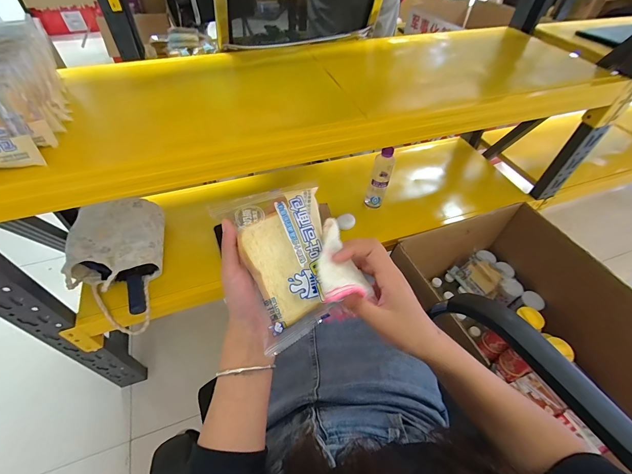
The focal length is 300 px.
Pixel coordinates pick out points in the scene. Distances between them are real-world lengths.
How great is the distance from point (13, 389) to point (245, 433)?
1.887 meters

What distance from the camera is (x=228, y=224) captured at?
0.299 m

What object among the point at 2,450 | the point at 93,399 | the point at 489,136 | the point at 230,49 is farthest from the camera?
the point at 93,399

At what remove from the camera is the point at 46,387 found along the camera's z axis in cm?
155.6

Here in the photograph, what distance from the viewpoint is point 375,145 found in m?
0.647

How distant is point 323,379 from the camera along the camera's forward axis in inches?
17.59

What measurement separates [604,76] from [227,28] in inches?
35.21

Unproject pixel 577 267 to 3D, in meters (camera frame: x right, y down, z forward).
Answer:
(0.687, 0.080, 0.794)

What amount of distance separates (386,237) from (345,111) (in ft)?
2.099

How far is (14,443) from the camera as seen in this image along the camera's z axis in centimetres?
140.4

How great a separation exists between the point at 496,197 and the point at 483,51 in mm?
470

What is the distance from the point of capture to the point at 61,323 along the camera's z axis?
2.113 feet

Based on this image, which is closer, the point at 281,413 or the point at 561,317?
the point at 281,413

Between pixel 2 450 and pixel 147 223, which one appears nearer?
pixel 147 223

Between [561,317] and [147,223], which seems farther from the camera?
[561,317]

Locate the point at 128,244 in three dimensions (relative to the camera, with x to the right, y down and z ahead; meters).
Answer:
(-0.445, 0.017, 0.715)

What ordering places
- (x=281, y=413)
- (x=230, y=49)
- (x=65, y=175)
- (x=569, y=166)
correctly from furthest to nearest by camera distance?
(x=569, y=166) → (x=230, y=49) → (x=65, y=175) → (x=281, y=413)

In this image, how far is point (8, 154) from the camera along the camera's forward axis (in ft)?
1.341

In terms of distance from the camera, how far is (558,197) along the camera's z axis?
1.409 meters

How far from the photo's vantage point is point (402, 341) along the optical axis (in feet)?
0.927

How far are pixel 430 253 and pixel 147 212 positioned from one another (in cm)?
85.3

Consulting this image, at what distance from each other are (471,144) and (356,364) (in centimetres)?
105.3

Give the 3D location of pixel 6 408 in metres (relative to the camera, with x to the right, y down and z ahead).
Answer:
(-1.465, 0.816, 1.419)
